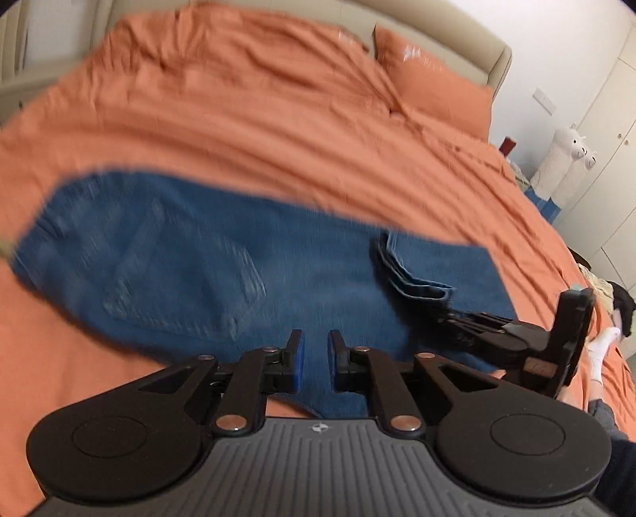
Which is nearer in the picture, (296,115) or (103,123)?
(103,123)

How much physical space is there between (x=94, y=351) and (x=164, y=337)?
6.8 centimetres

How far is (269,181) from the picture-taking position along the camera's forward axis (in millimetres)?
401

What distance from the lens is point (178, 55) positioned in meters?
0.581

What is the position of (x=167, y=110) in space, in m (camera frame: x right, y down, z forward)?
(-0.275, -0.278, 0.432)

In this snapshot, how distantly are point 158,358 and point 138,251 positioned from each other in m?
0.100

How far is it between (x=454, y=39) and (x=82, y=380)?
166.2 centimetres

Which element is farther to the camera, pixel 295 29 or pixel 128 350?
pixel 295 29

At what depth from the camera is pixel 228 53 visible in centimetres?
61.5

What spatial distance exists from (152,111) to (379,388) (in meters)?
0.548

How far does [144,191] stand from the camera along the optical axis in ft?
0.910

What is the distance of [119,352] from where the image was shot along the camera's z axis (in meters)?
0.188

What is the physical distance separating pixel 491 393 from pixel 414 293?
267 mm

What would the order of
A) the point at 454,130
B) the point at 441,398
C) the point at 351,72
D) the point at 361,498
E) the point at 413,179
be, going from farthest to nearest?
the point at 454,130
the point at 351,72
the point at 413,179
the point at 441,398
the point at 361,498

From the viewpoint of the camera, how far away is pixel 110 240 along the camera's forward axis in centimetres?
22.7

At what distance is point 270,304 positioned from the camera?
0.279 m

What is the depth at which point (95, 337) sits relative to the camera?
18.5cm

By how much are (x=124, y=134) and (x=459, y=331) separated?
511mm

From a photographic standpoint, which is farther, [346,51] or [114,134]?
[346,51]

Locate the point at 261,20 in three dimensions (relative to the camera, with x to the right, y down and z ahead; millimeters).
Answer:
(-173, -730, 648)

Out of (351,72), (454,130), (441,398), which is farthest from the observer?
(454,130)

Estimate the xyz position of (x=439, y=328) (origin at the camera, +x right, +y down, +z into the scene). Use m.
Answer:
(0.131, 0.071, 0.300)

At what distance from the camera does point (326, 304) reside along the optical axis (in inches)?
12.09
